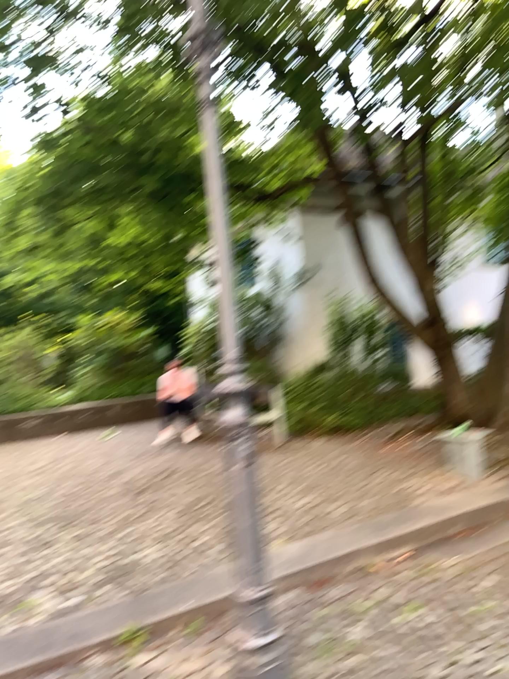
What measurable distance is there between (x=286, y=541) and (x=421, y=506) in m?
1.26

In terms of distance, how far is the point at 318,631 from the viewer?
2.72m

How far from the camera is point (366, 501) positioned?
458cm

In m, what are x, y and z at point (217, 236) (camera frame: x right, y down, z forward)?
(-0.14, -0.37, 2.19)

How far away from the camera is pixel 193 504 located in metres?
4.66

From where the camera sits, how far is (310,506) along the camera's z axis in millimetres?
4504

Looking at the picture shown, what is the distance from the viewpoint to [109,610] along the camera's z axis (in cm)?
290

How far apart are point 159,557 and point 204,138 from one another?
8.57 feet

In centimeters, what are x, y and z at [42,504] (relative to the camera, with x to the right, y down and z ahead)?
(-185, 151, 498)

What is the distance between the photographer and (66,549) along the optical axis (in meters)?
3.82

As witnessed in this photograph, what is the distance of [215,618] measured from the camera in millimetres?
2879

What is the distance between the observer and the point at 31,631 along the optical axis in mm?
2691

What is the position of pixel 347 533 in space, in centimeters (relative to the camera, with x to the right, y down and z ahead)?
(65, 138, 391)

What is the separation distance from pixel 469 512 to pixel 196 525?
2127mm

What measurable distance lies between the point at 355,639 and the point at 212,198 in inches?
81.9

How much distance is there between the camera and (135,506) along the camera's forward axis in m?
4.70
